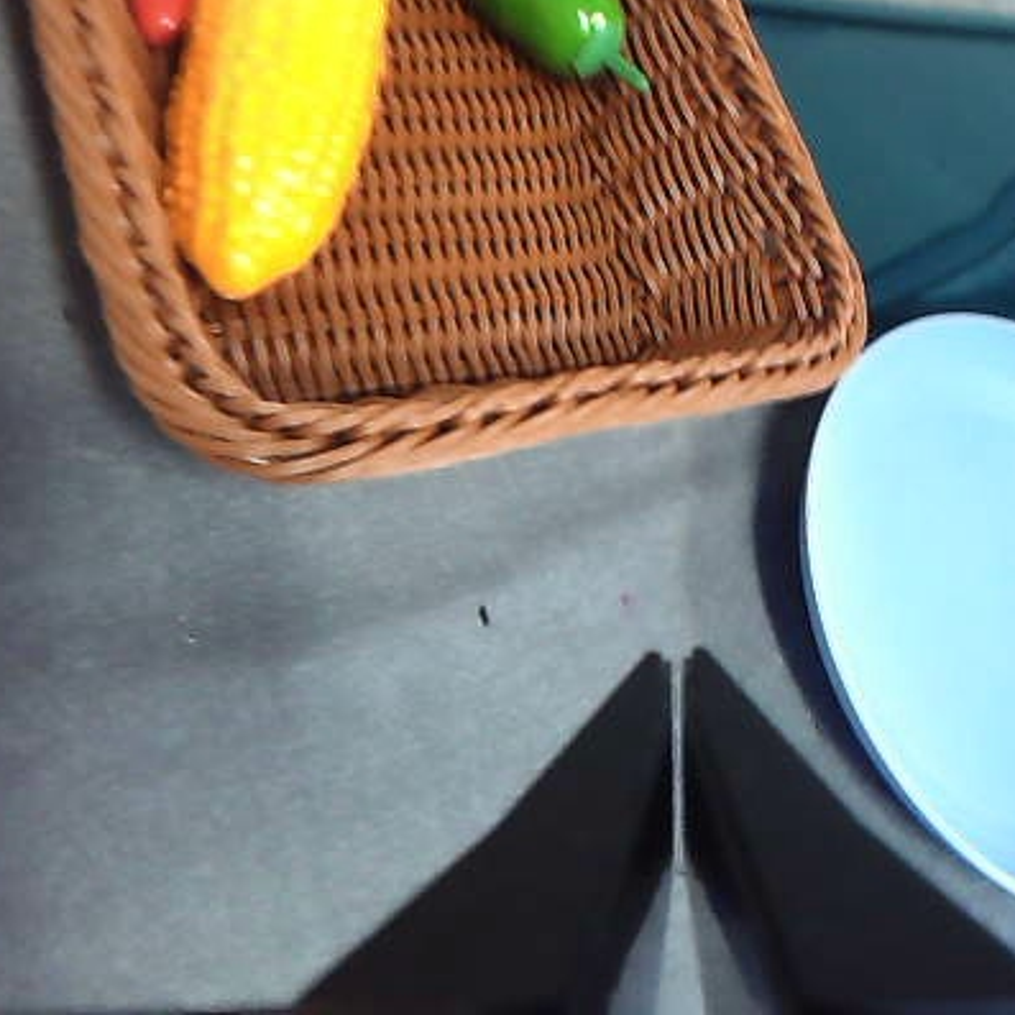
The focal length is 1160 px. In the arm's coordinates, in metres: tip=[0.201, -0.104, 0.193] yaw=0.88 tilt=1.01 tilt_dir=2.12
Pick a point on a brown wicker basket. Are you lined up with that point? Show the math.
Brown wicker basket: at (561, 259)
Where the gripper would land, going straight down: (320, 931)
Error right in the image: about 0.037 m
Error up in the image: about 0.186 m
Image right, in the arm's axes = (cos(yaw), sin(yaw)) = (cos(0.88), sin(0.88)) = (0.637, 0.771)
Image up, in the arm's axes = (-sin(yaw), cos(yaw)) = (-0.771, 0.637)
Move = error right * image right + error up * image up = 0.037 * (0.637, 0.771) + 0.186 * (-0.771, 0.637) = (-0.120, 0.147) m
Target = tip + move = (0.201, -0.104) + (-0.120, 0.147) = (0.081, 0.043) m
Length of the move = sqrt((-0.120)^2 + 0.147^2) = 0.190 m
Lined up (within 0.02 m)? 0.190 >= 0.02, so no
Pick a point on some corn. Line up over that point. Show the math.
Corn: at (269, 113)
Where the gripper would land, going straight down: (320, 931)
Error right in the image: about -0.053 m
Error up in the image: about 0.161 m
Image right, in the arm's axes = (cos(yaw), sin(yaw)) = (cos(0.88), sin(0.88)) = (0.637, 0.771)
Image up, in the arm's axes = (-sin(yaw), cos(yaw)) = (-0.771, 0.637)
Move = error right * image right + error up * image up = -0.053 * (0.637, 0.771) + 0.161 * (-0.771, 0.637) = (-0.158, 0.062) m
Target = tip + move = (0.201, -0.104) + (-0.158, 0.062) = (0.043, -0.042) m
Length of the move = sqrt((-0.158)^2 + 0.062^2) = 0.170 m
Lined up already (within 0.02 m)? 0.170 >= 0.02, so no
